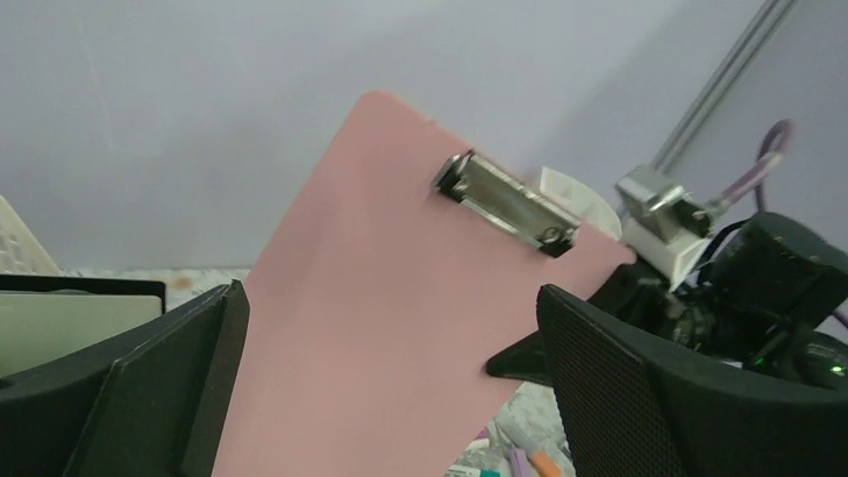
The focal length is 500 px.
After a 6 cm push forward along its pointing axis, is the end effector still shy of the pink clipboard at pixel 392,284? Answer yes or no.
Yes

